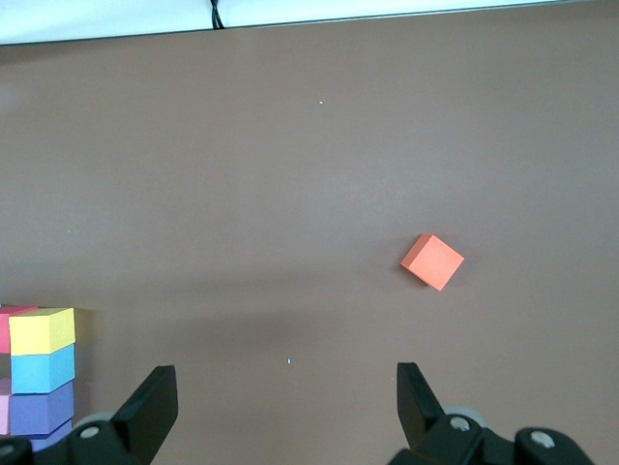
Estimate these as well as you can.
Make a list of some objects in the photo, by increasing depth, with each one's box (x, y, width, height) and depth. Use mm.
1. orange cube: [401, 233, 63, 58]; 551 mm
2. yellow cube: [9, 308, 66, 48]; 573 mm
3. light blue cube: [11, 344, 64, 50]; 577 mm
4. purple cube: [10, 382, 64, 54]; 578 mm

